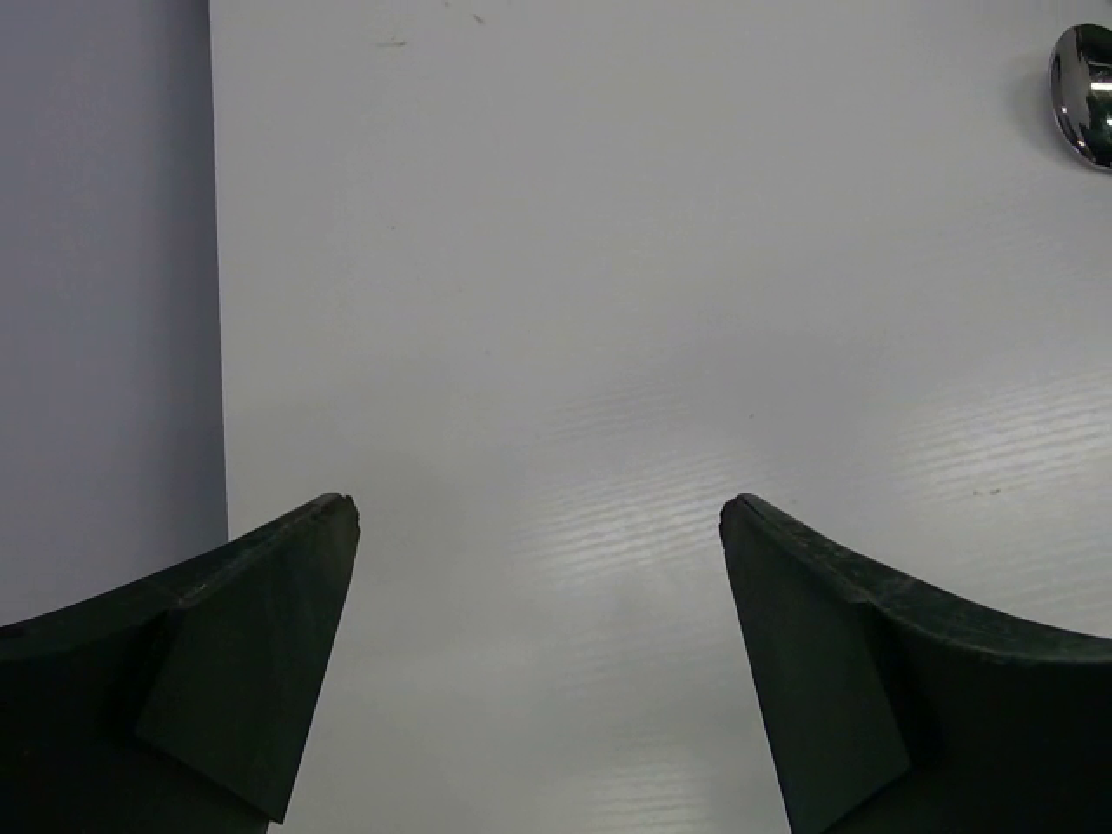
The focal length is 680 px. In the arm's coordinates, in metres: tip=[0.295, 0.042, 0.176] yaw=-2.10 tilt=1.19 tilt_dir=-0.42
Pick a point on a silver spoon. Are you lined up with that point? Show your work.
Silver spoon: pixel (1083, 52)
Spot straight below the gripper: (646, 563)
Gap right in the picture ~ 0.195 m
Gap up in the picture ~ 0.200 m
Picture right, in the arm's axes = (cos(yaw), sin(yaw)) = (cos(-2.10), sin(-2.10)) = (-0.505, -0.863)
Picture up, in the arm's axes = (-sin(yaw), cos(yaw)) = (0.863, -0.505)
Move = gap right * picture right + gap up * picture up = 0.195 * (-0.505, -0.863) + 0.200 * (0.863, -0.505) = (0.074, -0.269) m
Target = tip + move = (0.295, 0.042) + (0.074, -0.269) = (0.369, -0.227) m
Length of the move = sqrt(0.074**2 + (-0.269)**2) = 0.279 m
Lined up (within 0.02 m)? 0.279 >= 0.02, so no
